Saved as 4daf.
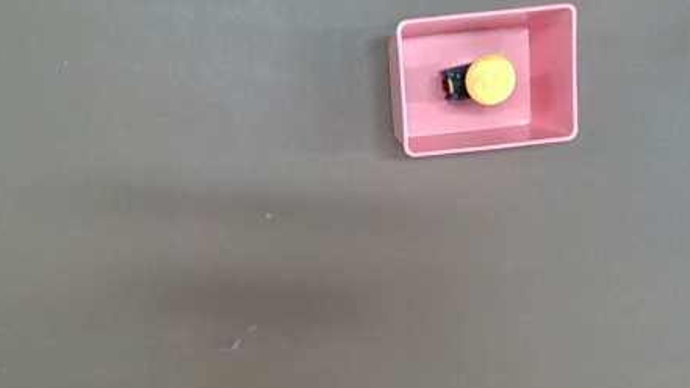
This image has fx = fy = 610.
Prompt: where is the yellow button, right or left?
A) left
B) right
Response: B

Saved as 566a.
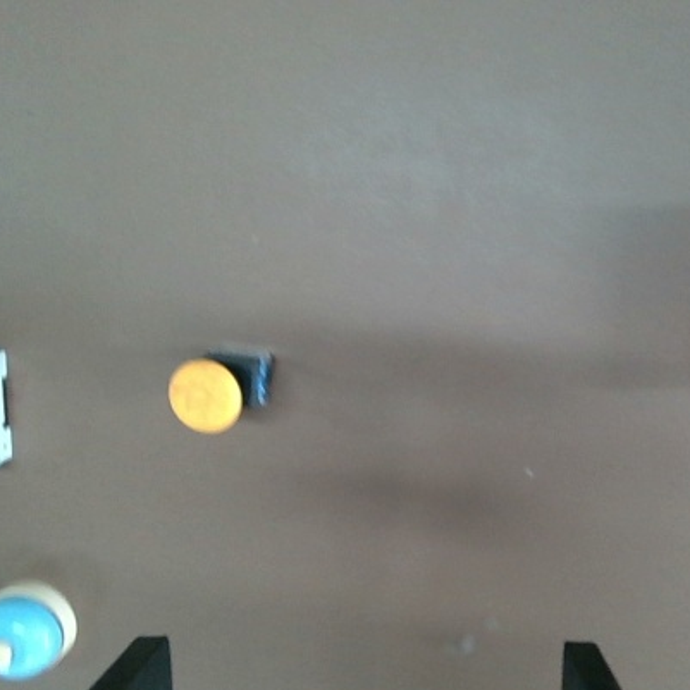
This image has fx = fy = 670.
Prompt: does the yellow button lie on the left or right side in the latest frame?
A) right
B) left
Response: B

